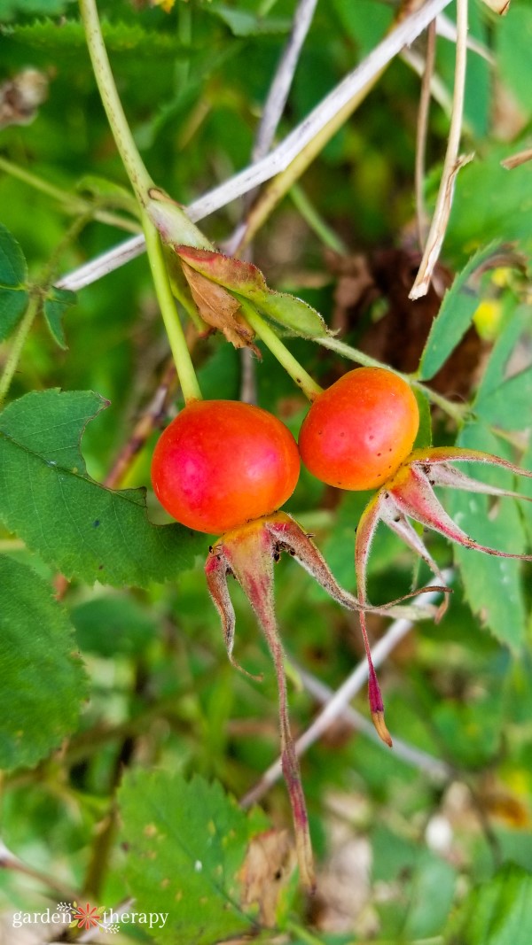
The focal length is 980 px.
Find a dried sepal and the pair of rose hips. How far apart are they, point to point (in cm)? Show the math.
Dried sepal: at (260, 592), depth ≈ 8.7 cm
Pair of rose hips: at (267, 456), depth ≈ 8.3 cm
Gap across the image ≈ 1.2 cm
Depth gap = 8.7 − 8.3 = 0.4 cm
Total distance = √(gap across the image² + depth gap²) = √(1.2² + 0.4²) = 1.3 cm
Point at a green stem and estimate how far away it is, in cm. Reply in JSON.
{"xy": [169, 313], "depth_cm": 9.1}
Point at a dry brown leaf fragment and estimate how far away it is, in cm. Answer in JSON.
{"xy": [267, 872], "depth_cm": 11.7}
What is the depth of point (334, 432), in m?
0.085
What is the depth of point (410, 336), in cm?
12.4
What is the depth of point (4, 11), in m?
0.108
